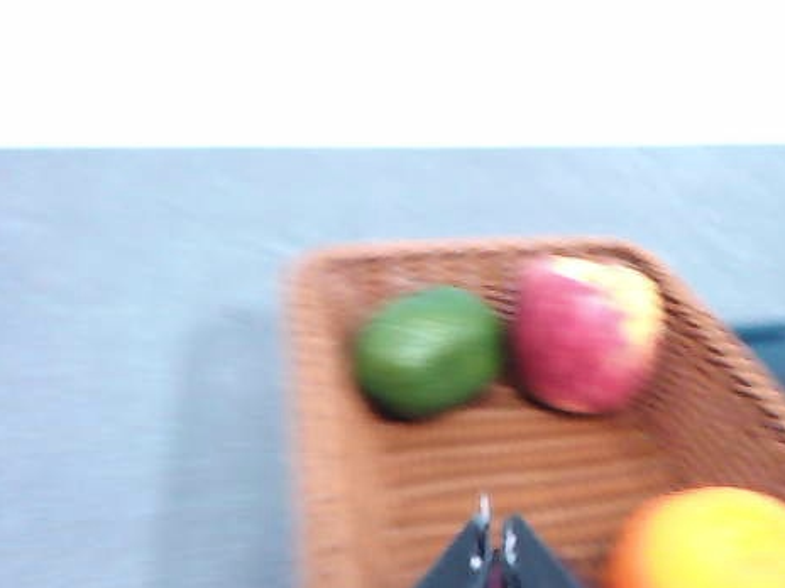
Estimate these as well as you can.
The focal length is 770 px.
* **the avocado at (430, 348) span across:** 7.3cm
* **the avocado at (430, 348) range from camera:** 33.9cm
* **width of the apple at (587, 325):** 6.8cm
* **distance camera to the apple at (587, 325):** 33.9cm
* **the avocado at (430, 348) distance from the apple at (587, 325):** 7.0cm
